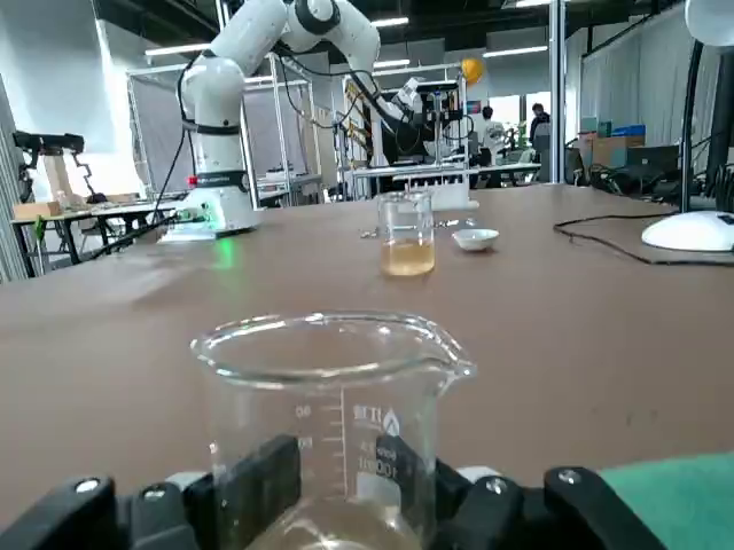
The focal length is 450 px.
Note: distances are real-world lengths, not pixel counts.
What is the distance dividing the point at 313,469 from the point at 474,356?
0.24 metres

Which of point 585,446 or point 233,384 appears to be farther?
point 585,446

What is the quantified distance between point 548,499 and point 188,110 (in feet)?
3.55

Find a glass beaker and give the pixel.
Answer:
(333,389)

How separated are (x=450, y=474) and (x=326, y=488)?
0.03 meters

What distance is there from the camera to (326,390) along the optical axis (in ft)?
0.35

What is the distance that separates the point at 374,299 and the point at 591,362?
0.766ft

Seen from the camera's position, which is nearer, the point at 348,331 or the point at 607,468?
the point at 348,331

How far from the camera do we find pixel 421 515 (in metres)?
0.08

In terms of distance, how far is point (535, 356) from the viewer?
318 millimetres

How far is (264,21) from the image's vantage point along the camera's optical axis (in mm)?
969

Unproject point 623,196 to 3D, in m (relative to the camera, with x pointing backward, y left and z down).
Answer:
(-1.147, -0.662, -0.210)

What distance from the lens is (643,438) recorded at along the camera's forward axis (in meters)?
0.22

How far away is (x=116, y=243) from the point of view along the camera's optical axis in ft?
3.27

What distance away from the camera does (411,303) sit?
0.46 metres

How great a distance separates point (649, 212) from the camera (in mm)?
874

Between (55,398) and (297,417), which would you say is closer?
(297,417)

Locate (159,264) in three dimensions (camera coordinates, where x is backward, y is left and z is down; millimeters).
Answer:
(-792, 373, -23)
